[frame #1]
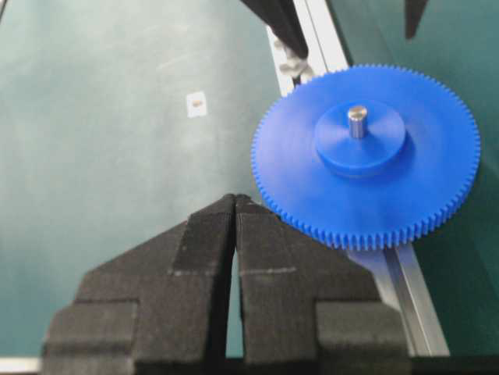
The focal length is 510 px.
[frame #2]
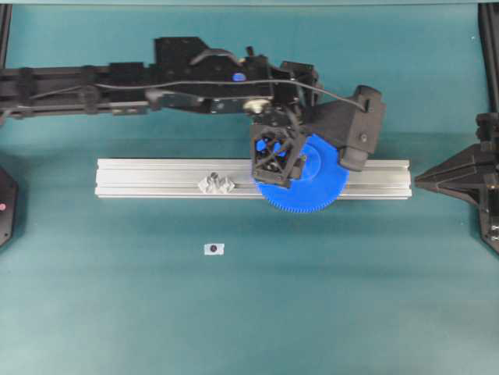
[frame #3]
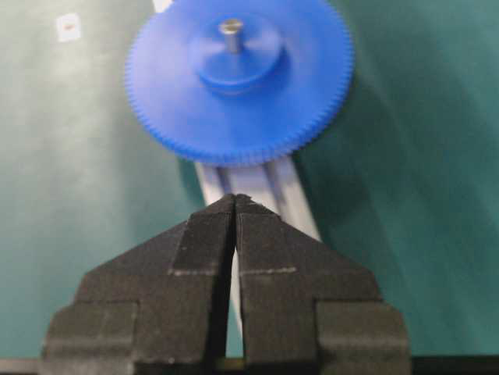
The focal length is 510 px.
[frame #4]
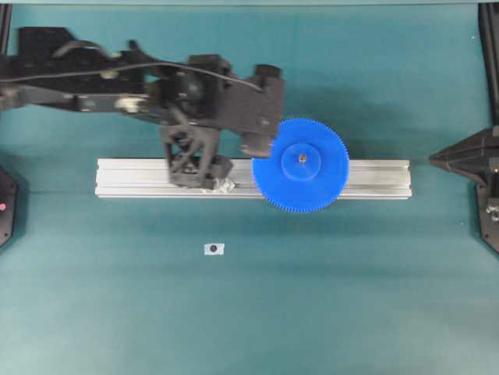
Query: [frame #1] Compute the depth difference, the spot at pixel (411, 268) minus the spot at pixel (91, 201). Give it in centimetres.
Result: roughly -13 centimetres
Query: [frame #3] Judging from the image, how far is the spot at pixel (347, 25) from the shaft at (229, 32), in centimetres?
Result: roughly 13 centimetres
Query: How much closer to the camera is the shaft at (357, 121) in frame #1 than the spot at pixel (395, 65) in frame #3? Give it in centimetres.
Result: 6 centimetres
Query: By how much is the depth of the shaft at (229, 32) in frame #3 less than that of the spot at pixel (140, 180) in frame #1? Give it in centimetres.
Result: 13 centimetres
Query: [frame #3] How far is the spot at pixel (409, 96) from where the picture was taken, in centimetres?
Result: roughly 36 centimetres
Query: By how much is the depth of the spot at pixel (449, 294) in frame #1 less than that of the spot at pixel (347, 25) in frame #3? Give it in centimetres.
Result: 8 centimetres
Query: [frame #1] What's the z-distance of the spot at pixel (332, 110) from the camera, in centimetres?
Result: roughly 35 centimetres
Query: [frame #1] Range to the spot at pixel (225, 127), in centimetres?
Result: roughly 45 centimetres
